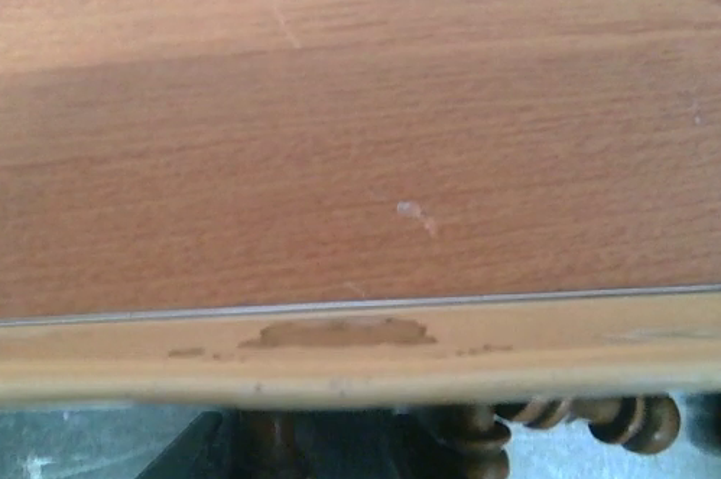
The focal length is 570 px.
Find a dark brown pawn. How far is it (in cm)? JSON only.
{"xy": [270, 472], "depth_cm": 8.4}
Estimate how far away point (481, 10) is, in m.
0.102
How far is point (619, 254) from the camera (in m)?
0.101
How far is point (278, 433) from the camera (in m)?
0.084
